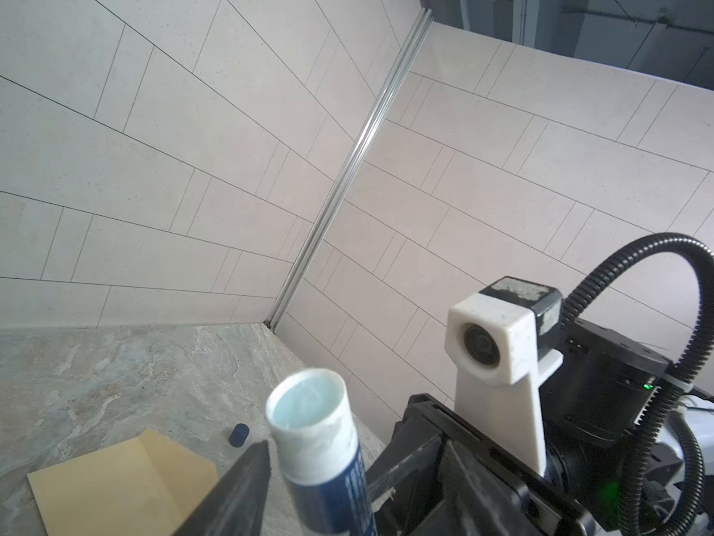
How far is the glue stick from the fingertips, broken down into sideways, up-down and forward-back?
0.6 cm to the left, 0.3 cm down and 1.1 cm back.
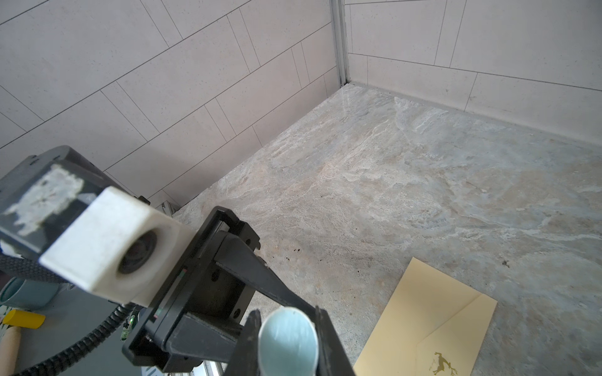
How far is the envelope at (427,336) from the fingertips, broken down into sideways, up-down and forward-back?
19.4 cm to the right, 19.8 cm down and 12.0 cm forward.
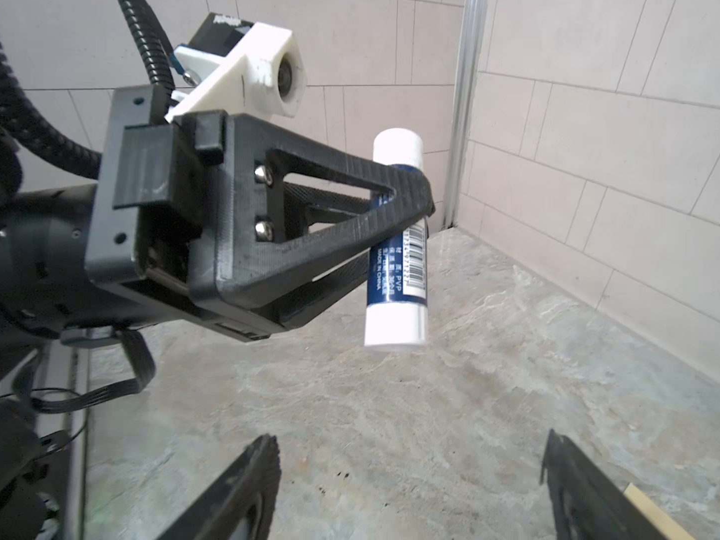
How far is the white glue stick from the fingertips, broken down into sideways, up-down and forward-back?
0.4 cm to the left, 1.1 cm up and 3.9 cm forward.
